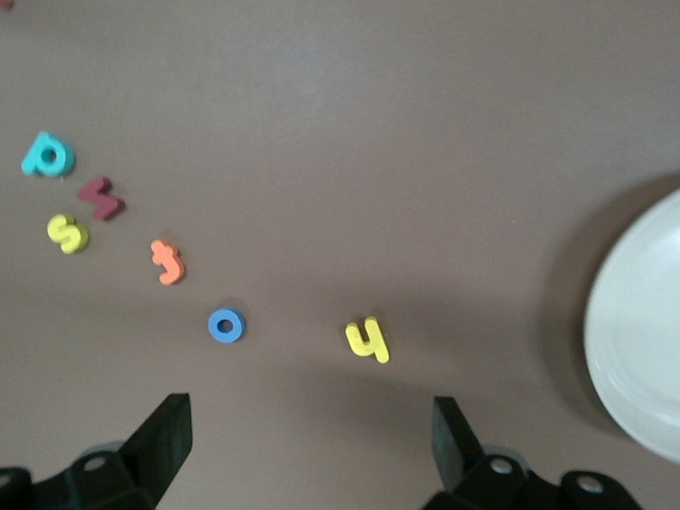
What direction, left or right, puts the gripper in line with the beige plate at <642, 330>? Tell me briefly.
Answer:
Relative to the end effector, the beige plate at <642, 330> falls on the right.
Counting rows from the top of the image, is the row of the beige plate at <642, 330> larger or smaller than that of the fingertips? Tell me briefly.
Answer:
The row number is smaller for the beige plate at <642, 330>.
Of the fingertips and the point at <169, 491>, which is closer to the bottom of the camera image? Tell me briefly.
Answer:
The point at <169, 491> is closer to the bottom edge than the fingertips.
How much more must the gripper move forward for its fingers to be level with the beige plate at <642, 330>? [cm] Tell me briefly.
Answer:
The approach-axis offset between the TCP and the beige plate at <642, 330> is 11.4 cm.
